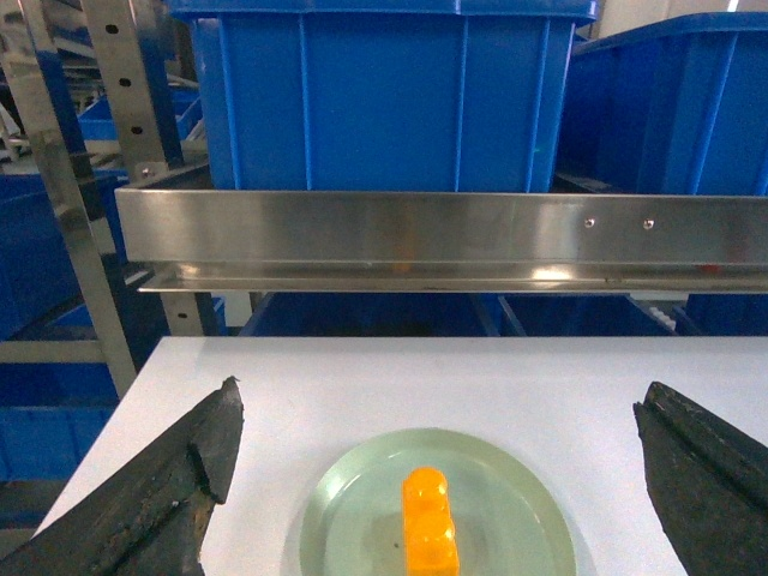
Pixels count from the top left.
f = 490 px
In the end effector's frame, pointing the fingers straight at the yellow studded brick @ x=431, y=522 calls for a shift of 15 millimetres right and 195 millimetres down.
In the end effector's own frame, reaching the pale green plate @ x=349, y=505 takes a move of 39 millimetres left, 240 millimetres down and 155 millimetres forward.
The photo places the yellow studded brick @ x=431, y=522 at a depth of 295 millimetres.
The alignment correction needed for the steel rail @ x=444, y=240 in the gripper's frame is 41 millimetres right and 110 millimetres down.
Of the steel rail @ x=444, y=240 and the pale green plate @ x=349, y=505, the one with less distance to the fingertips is the pale green plate.
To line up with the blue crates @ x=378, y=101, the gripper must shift left.
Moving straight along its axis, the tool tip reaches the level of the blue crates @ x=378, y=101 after 362 millimetres.
